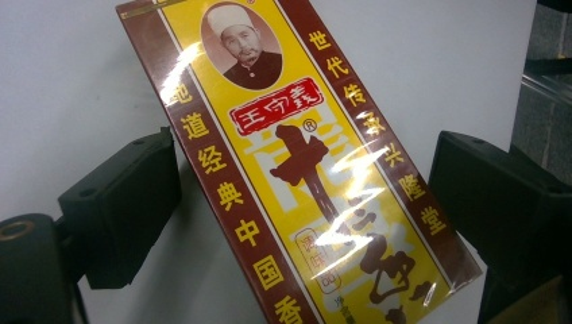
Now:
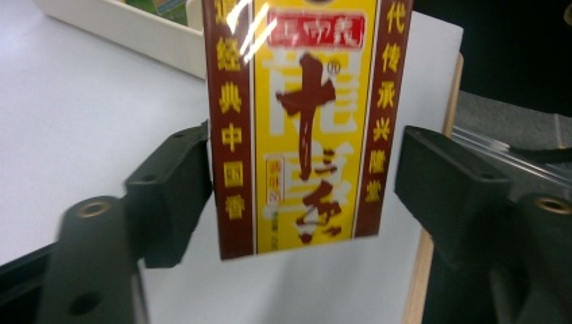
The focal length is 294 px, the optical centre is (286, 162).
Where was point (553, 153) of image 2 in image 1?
[553, 63]
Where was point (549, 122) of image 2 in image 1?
[556, 27]
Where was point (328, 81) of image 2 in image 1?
moved
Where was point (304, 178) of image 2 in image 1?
moved
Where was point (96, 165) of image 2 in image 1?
out of view
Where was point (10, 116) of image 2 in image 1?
out of view
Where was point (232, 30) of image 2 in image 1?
moved
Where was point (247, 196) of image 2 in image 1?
moved
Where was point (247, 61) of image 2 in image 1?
moved
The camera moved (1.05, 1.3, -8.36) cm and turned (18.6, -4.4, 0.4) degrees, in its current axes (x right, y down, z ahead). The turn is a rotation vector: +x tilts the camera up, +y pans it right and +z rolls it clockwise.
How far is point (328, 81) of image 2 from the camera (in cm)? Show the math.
Same point in image 1: it moved, so can't triangulate
Depth ≈ 7.8 cm
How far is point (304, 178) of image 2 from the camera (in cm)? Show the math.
Same point in image 1: it moved, so can't triangulate
Depth ≈ 8.3 cm
